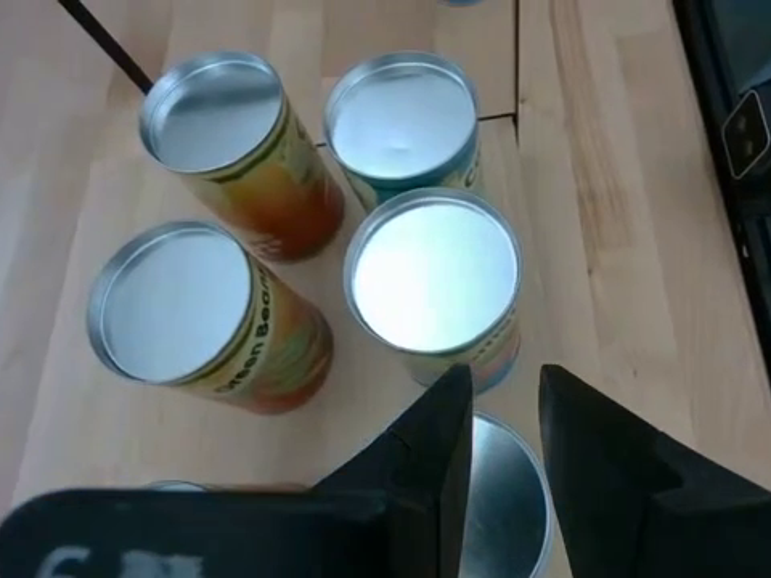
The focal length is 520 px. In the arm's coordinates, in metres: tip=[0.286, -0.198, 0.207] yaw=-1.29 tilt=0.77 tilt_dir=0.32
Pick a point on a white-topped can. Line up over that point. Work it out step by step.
White-topped can: pixel (434, 256)
Going straight down, the gripper lands at: (490, 475)
Offset right in the picture ~ -0.022 m
Offset up in the picture ~ 0.069 m
Picture right, in the arm's axes = (cos(yaw), sin(yaw)) = (cos(-1.29), sin(-1.29)) = (0.277, -0.961)
Picture up, in the arm's axes = (-sin(yaw), cos(yaw)) = (0.961, 0.277)
Move = offset right * picture right + offset up * picture up = -0.022 * (0.277, -0.961) + 0.069 * (0.961, 0.277) = (0.060, 0.040) m
New position = tip + move = (0.286, -0.198) + (0.060, 0.040) = (0.346, -0.158) m
Length of the move = sqrt(0.060**2 + 0.040**2) = 0.072 m
Already lined up (within 0.02 m)? 0.072 >= 0.02, so no
